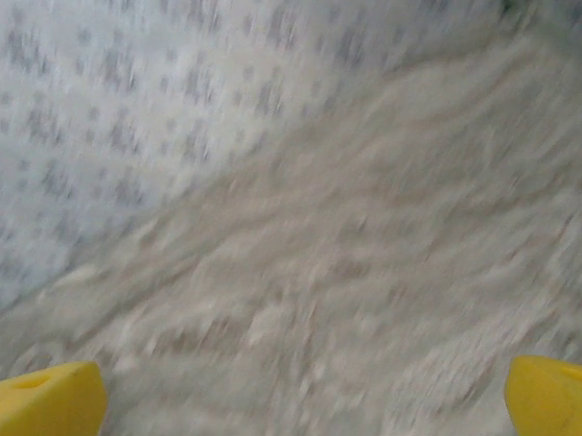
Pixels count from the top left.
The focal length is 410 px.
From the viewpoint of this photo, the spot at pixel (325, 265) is 37.0 cm away.
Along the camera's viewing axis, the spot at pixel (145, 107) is 44.3 cm out.
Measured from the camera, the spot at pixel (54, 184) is 48.9 cm away.
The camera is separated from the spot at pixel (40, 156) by 46.3 cm.
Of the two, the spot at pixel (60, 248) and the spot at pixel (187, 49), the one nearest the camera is the spot at pixel (187, 49).
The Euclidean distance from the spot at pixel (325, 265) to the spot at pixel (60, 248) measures 39.4 cm.
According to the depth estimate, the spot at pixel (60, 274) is 59.4 cm from the camera.
